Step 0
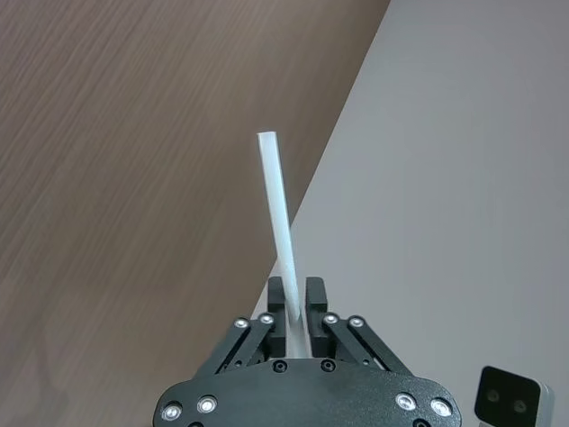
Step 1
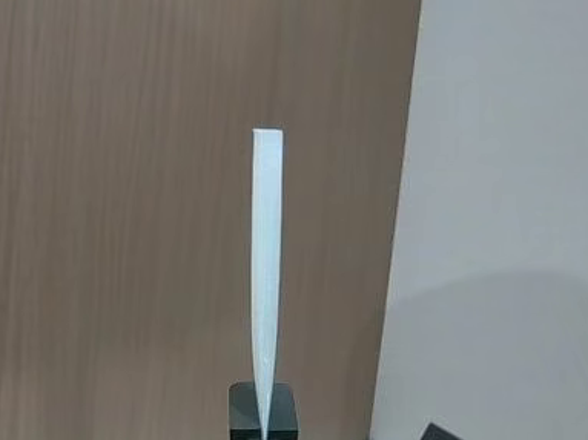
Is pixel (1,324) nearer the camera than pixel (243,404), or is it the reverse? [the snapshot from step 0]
pixel (243,404)
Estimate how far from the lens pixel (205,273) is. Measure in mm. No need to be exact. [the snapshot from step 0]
497
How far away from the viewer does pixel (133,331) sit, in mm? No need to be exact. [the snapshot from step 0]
398
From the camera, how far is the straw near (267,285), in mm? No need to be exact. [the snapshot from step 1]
166
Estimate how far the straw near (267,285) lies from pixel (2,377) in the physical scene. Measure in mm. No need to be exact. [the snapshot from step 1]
209
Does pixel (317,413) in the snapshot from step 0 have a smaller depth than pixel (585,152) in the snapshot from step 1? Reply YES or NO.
YES
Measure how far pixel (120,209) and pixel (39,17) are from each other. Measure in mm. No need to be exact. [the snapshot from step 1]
119
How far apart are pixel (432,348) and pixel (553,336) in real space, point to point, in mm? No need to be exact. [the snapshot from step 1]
152
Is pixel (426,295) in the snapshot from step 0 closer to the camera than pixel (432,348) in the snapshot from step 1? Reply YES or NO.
YES
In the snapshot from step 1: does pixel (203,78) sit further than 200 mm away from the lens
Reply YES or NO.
YES
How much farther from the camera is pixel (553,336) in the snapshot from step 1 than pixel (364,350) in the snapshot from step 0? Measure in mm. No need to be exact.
552
